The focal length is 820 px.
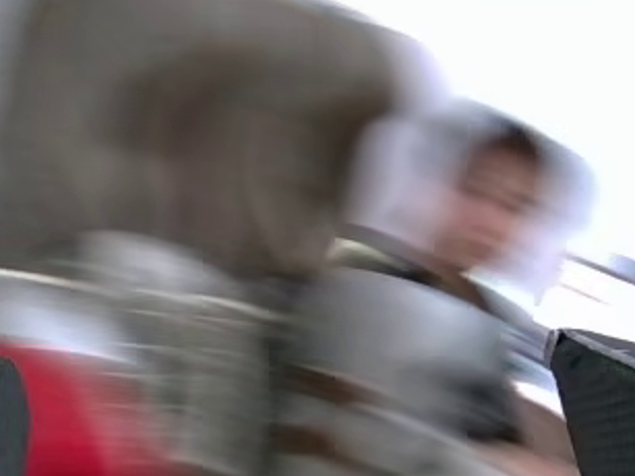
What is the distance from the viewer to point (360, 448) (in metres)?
0.30

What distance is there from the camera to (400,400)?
30.1cm

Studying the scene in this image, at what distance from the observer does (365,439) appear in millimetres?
302

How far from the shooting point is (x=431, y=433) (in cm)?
31.3

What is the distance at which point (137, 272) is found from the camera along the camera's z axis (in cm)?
26.3

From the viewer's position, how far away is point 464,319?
31.8 cm

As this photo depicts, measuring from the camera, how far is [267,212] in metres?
0.31

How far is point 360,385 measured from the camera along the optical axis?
0.30m

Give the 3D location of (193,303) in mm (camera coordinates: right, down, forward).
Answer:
(-43, 23, 279)

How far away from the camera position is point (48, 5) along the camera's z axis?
0.23m
